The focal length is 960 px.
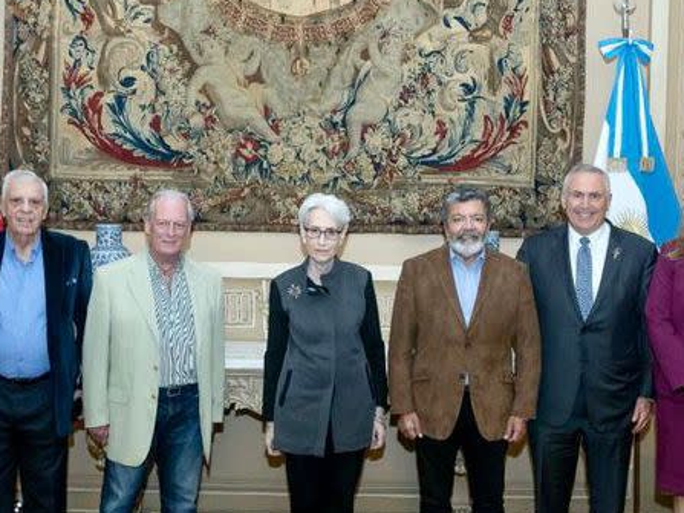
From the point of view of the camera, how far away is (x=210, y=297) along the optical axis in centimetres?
361

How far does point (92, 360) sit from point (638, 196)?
2.48 m

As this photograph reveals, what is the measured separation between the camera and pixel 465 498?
187 inches

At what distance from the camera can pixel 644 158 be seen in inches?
172

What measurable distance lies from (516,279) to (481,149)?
49.5 inches

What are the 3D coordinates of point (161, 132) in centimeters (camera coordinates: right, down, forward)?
(-87, -60, 461)

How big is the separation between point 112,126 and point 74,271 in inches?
50.4

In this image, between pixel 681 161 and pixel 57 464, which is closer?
pixel 57 464

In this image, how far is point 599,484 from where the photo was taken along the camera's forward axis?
145 inches

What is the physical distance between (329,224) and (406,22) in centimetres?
160

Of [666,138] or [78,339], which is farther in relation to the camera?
[666,138]

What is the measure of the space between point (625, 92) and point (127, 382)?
8.39ft

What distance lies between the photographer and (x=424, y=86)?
4658 millimetres

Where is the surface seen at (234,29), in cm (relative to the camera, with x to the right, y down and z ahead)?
(-52, -109, 460)

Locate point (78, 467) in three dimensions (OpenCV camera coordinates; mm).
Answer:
(-1307, 1049, 4713)

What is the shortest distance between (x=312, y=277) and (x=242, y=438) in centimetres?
156

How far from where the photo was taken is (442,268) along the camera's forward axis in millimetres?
3597

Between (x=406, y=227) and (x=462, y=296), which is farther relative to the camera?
(x=406, y=227)

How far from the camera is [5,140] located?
4.54 meters

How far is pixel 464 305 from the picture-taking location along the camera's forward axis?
3.59 m

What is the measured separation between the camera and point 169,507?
3.65m
